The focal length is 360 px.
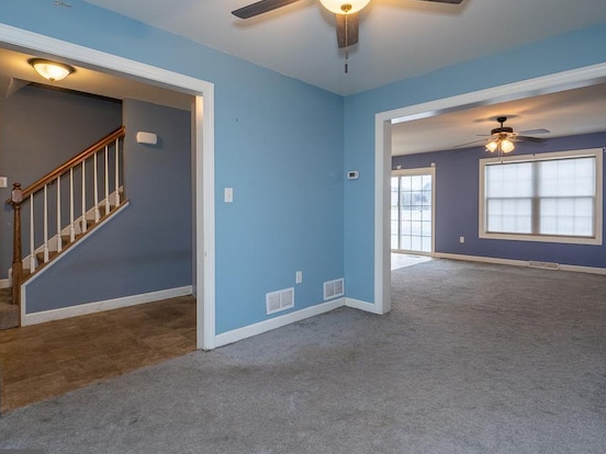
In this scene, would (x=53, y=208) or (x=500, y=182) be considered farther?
(x=500, y=182)

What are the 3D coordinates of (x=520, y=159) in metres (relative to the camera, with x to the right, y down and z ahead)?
(4.37, -1.36, 7.06)

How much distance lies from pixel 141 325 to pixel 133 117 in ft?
8.01

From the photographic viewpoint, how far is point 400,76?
3.56 meters

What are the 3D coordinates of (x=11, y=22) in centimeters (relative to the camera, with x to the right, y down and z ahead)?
(-168, -118, 206)

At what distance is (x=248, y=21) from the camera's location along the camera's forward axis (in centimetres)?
253

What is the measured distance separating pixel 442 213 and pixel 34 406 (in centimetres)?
792

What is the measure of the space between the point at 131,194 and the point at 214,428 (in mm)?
3245

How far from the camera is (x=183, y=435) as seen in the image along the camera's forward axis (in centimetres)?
192

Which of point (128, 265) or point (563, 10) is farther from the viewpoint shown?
point (128, 265)

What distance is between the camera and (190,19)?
2516mm

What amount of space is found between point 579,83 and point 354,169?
7.11ft

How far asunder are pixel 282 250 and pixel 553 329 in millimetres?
2756

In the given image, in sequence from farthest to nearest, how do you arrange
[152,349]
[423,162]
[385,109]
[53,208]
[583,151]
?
[423,162], [583,151], [53,208], [385,109], [152,349]

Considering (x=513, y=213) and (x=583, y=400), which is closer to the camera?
(x=583, y=400)

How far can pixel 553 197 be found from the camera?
6.78 m

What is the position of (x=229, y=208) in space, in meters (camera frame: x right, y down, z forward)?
(-0.64, -0.16, 3.16)

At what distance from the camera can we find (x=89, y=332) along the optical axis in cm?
348

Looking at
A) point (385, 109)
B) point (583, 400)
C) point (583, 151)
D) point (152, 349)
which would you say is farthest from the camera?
point (583, 151)

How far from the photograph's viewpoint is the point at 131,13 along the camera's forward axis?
8.04 ft

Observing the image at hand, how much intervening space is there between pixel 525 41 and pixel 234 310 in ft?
10.9

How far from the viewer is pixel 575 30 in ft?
8.56

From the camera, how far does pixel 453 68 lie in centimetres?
329
